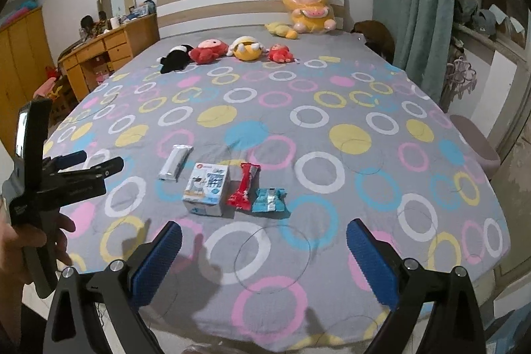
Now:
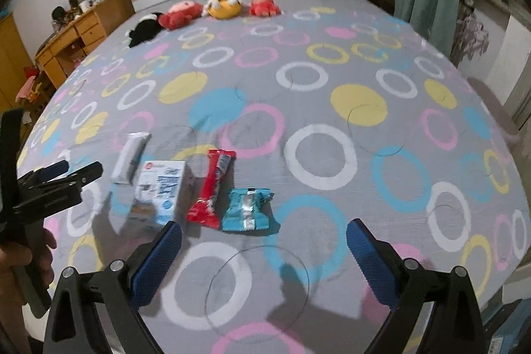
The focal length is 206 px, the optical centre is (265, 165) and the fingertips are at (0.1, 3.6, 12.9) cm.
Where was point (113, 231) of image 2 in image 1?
[157, 213]
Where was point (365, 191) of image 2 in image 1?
[350, 195]
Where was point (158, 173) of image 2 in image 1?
[207, 171]
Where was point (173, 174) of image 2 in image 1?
[219, 173]
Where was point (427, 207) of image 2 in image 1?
[398, 209]
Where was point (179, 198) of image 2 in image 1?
[223, 188]
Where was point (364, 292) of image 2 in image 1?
[349, 258]
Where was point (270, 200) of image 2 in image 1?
[284, 197]
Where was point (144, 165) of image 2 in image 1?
[195, 165]
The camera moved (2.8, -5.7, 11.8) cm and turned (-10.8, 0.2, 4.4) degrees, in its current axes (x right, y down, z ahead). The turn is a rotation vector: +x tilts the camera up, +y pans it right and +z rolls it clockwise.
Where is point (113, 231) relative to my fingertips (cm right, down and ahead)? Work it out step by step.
Same point in image 1: (157, 213)
Lens distortion: too large to triangulate
Depth by eye ≈ 22.8 cm
Right of the camera ≈ -22.4 cm
Down from the camera ≈ 9.6 cm
From the fingertips = (right, down, depth) - fingertips = (-22.4, 9.6, 22.8) - (0.1, 3.6, 12.9) = (-22.5, 6.0, 9.9) cm
Between the fingers? no
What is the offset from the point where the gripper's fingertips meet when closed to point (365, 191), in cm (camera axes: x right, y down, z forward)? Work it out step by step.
Same point in image 1: (350, 195)
Lens distortion: small
Without the rotation = (350, 195) rotated by (10.8, -0.2, -4.4) degrees = (349, 149)
Parallax in y = 149 - 191 = -42 px
Pixels from centre = 149 - 165 = -16 px
Depth = (focal length · move down - pixels from centre · move ahead) / parallax = (206 · (-5.7) - (-16) · 11.8) / (-42) = (-1174.2 - (-188.8)) / (-42) = -985.4 / (-42) = 23.5 cm
Right of the camera ≈ 12.6 cm
Down from the camera ≈ 3.2 cm
From the fingertips = (right, down, depth) - fingertips = (12.6, 3.2, 23.5) - (0.1, 3.6, 12.9) = (12.5, -0.4, 10.6) cm
Between the fingers? no
